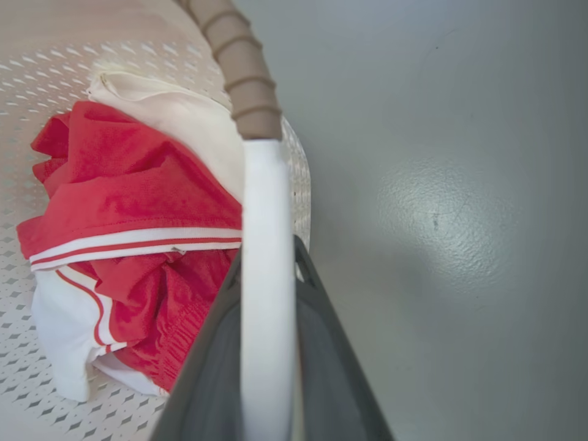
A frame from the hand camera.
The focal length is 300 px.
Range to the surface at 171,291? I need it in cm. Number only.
16
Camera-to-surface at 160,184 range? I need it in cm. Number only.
15
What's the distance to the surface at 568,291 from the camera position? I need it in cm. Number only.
18
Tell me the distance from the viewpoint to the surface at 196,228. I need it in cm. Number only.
15
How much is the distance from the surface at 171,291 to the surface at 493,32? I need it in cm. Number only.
24
